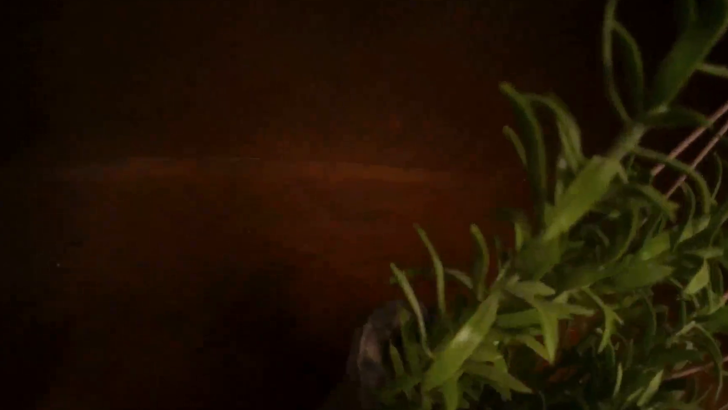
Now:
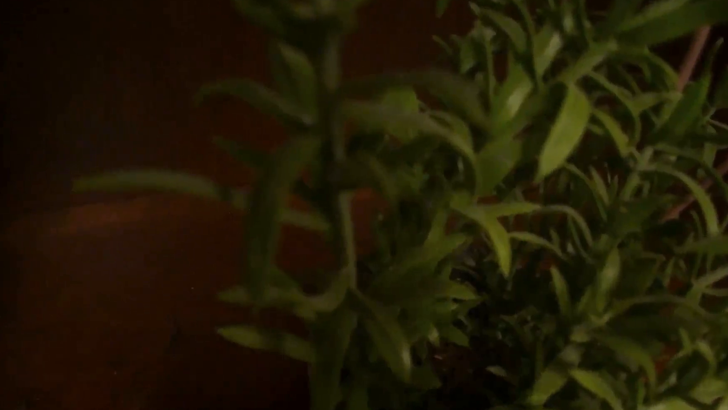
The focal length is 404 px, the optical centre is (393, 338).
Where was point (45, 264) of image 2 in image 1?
[115, 199]
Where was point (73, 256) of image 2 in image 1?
[140, 196]
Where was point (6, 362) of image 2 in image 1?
[91, 273]
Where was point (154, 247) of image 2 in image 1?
[211, 197]
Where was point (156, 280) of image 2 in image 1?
[217, 222]
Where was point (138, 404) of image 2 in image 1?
[217, 311]
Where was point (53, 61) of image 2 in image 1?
[155, 29]
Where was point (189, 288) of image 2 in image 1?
[244, 231]
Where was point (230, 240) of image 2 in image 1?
[272, 199]
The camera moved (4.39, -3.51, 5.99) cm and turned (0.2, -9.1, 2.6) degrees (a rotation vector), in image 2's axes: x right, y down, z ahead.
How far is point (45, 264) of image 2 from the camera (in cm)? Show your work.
Match in image 1: (115, 199)
Lens distortion: too large to triangulate
Depth by eye: about 17.4 cm
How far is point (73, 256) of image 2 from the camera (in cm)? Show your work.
Match in image 1: (140, 196)
Lens distortion: too large to triangulate
Depth by eye: about 18.0 cm
